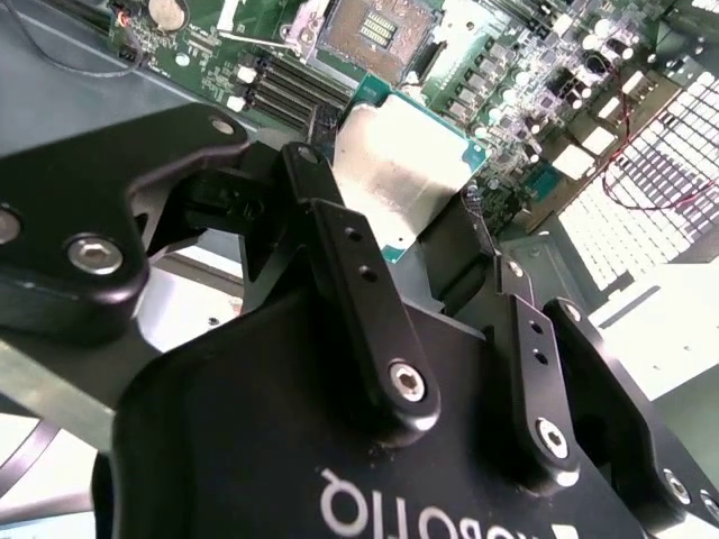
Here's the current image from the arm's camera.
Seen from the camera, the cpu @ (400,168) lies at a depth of 14.9 cm.
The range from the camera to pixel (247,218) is 11.2 cm.
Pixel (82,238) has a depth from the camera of 6.4 cm.
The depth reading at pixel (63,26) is 26.4 cm.
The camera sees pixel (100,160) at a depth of 7.8 cm.
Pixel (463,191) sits 15.9 cm from the camera.
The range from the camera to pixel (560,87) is 28.7 cm.
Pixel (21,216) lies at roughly 6.2 cm from the camera.
